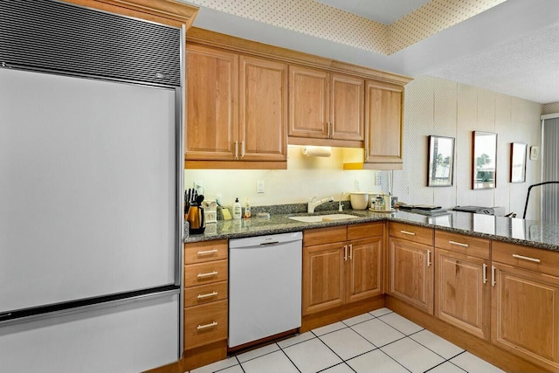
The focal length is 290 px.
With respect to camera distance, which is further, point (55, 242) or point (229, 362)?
point (229, 362)

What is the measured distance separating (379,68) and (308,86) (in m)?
0.84

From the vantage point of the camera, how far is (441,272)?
2.30 m

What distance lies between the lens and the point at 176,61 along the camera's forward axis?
1.77 metres

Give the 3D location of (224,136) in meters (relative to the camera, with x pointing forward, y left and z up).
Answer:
(2.28, 0.43, 0.39)

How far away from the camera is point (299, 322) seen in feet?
7.61

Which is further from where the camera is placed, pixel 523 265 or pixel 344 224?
pixel 344 224

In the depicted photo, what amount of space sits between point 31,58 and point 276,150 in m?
1.63

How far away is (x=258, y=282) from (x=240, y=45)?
1.80 meters

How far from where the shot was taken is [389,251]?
2.78 meters

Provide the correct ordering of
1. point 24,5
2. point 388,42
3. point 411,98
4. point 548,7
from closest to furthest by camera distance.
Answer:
point 24,5
point 548,7
point 388,42
point 411,98

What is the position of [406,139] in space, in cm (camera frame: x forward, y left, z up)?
(357, -155, 57)

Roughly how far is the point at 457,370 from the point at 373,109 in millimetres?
2304

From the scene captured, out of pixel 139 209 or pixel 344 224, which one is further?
pixel 344 224

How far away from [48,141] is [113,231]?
556 millimetres

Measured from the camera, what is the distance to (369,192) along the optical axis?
3.33 metres

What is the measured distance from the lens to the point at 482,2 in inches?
74.7

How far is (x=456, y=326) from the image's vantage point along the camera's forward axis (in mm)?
2199

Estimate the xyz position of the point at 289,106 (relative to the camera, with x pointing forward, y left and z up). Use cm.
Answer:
(255, -9, 70)

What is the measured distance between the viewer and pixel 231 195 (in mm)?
2672

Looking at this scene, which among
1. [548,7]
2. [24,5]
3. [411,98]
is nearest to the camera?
[24,5]

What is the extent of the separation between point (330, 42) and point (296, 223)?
148 centimetres

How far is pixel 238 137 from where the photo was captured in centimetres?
234
